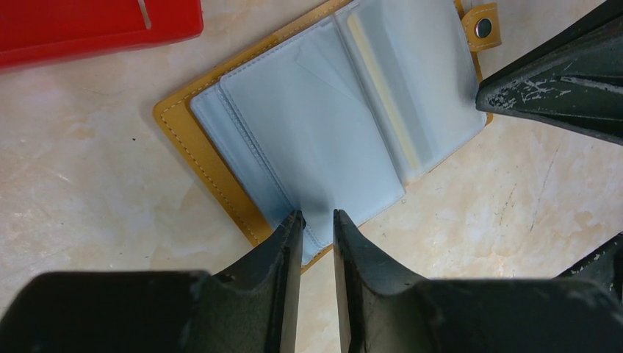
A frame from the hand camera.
[request] Is the spot at pixel (275, 315) farther from the camera than the spot at pixel (380, 14)? (yes/no)
[reply] No
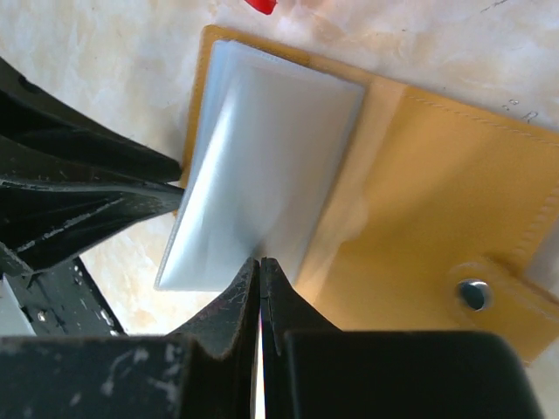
[request] Is the spot at pixel (148, 278) farther from the camera than the spot at pixel (182, 223)? (yes/no)
[reply] Yes
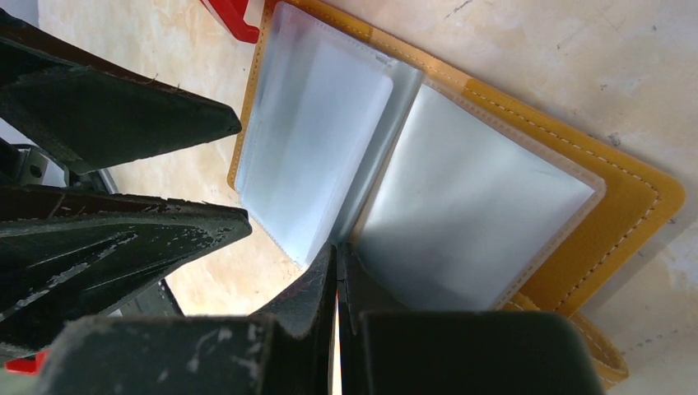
[request] Is the spot at pixel (470, 230) farther from the camera than the spot at pixel (542, 326)? (yes/no)
[reply] Yes
